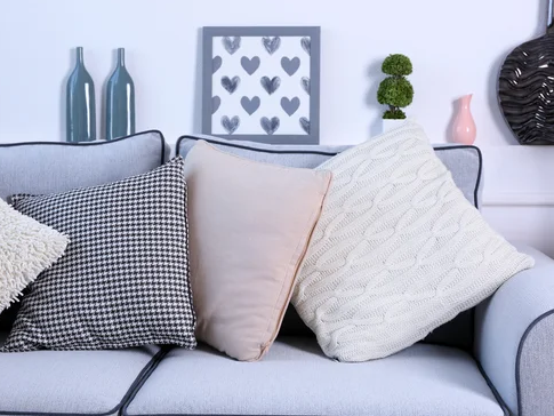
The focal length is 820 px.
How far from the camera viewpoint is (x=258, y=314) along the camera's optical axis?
179 cm

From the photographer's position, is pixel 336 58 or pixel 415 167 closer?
pixel 415 167

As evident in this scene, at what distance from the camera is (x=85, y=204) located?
1.89 m

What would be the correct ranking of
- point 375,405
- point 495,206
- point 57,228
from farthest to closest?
point 495,206 → point 57,228 → point 375,405

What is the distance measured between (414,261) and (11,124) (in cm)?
162

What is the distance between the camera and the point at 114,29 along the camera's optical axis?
2765 millimetres

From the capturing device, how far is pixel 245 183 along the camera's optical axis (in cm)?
187

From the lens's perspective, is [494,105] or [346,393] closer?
[346,393]

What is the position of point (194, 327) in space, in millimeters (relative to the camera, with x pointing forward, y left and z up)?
(1840, 185, -268)

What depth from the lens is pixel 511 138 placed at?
2.74 meters

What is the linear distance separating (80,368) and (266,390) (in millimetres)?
393

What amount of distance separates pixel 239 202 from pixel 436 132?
3.62 ft

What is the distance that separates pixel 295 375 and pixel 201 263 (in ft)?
1.20

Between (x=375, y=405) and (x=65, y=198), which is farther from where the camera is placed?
(x=65, y=198)

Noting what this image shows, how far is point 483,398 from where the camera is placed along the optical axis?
60.7 inches

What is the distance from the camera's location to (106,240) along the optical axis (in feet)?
6.02

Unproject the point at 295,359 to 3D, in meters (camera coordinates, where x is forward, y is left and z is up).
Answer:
(1.79, -0.04, -0.33)

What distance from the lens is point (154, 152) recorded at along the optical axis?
211 centimetres

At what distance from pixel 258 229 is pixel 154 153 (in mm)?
435

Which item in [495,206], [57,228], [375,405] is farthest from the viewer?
[495,206]

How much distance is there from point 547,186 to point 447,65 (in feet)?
1.69

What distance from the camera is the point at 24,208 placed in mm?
1952

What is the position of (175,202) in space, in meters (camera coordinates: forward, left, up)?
(1.87, 0.23, 0.01)
